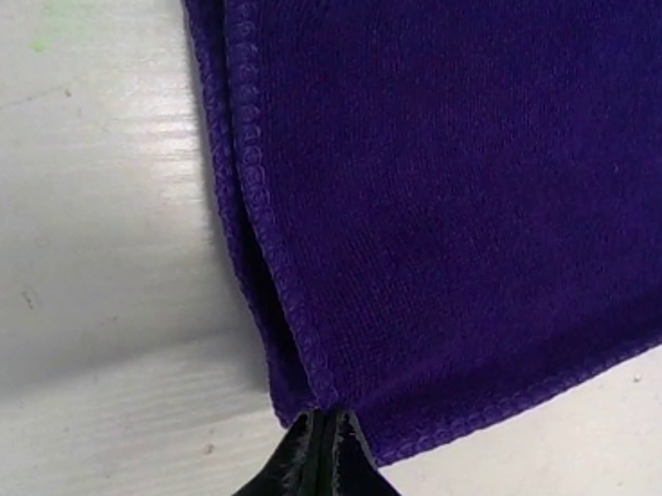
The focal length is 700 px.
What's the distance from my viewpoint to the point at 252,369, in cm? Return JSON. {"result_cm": 18.1}
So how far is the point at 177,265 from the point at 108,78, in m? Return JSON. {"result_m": 0.043}
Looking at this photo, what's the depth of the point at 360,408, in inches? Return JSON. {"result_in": 7.3}
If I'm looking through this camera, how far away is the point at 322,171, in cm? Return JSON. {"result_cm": 16.4}
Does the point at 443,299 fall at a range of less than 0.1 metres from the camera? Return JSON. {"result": false}
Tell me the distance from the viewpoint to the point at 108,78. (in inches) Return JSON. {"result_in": 5.5}
